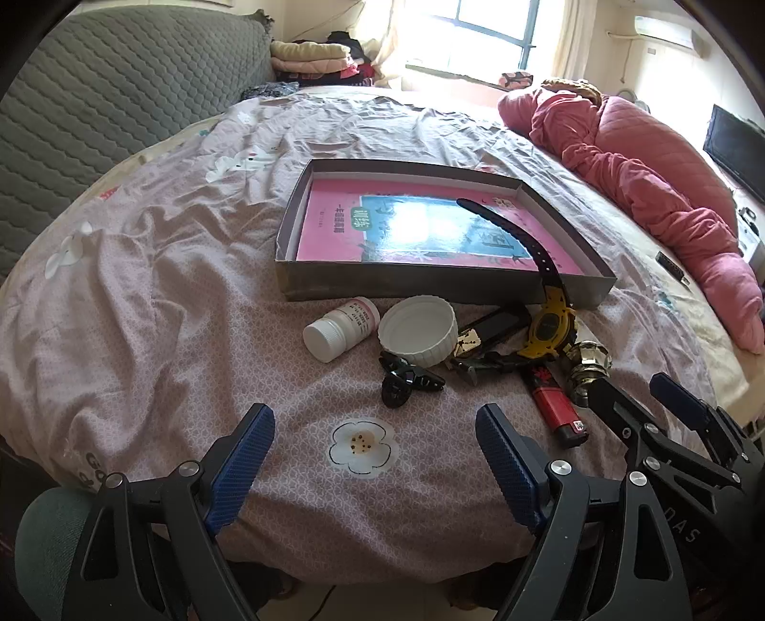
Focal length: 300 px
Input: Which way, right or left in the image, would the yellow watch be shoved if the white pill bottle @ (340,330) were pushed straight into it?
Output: right
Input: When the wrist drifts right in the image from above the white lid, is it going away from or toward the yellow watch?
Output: toward
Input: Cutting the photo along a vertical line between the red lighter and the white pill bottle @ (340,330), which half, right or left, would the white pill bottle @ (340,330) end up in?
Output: left
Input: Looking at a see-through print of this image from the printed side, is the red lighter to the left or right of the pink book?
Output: right
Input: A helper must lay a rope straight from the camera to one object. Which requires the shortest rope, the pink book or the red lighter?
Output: the red lighter
